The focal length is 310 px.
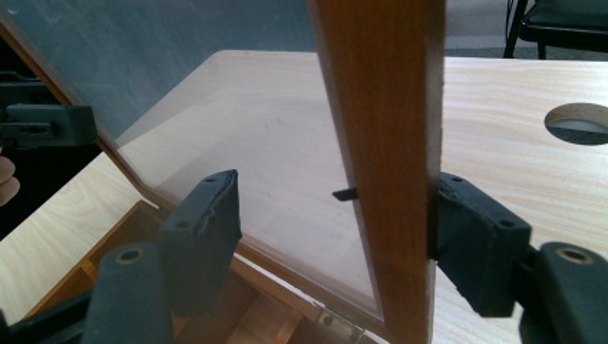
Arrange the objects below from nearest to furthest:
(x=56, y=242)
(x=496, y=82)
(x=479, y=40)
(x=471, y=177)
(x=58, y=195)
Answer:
(x=471, y=177) < (x=496, y=82) < (x=56, y=242) < (x=58, y=195) < (x=479, y=40)

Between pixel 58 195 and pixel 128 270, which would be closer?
pixel 128 270

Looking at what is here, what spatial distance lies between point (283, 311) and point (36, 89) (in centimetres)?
24.0

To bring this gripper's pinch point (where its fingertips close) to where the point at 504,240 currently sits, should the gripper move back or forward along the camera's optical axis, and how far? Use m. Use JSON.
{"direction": "back", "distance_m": 0.047}

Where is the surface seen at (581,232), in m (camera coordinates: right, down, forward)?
(0.179, 0.040, 0.199)

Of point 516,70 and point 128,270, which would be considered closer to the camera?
point 128,270

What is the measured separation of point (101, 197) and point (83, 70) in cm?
27.6

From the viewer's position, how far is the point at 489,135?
27.0cm

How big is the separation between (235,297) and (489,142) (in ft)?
0.79

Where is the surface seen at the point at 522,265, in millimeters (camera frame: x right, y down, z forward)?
(46, 20, 65)

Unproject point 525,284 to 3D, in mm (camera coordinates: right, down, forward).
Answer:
(46, 24, 65)

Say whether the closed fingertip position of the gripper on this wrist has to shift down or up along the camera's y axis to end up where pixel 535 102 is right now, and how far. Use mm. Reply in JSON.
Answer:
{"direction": "up", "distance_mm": 68}

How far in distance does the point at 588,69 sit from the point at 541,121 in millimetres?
79

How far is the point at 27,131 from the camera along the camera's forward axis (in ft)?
0.58

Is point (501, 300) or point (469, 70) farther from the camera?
point (469, 70)

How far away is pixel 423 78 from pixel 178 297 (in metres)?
0.06

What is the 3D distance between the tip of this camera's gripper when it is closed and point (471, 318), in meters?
0.15

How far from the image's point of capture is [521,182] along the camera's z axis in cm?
23.3

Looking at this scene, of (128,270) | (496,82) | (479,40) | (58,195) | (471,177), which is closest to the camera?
(128,270)

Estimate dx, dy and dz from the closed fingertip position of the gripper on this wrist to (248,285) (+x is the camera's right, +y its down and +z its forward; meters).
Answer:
(-0.049, 0.078, 0.119)

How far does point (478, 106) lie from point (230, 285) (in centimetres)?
27.0

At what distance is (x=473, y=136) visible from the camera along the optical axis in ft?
0.90

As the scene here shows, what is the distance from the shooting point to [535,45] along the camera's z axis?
127.9 cm

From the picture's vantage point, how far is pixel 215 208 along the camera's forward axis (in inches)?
2.97

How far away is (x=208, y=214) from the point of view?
0.238ft

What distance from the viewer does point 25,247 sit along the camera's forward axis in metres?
0.38

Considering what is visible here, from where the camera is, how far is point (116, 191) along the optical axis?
39.8 centimetres
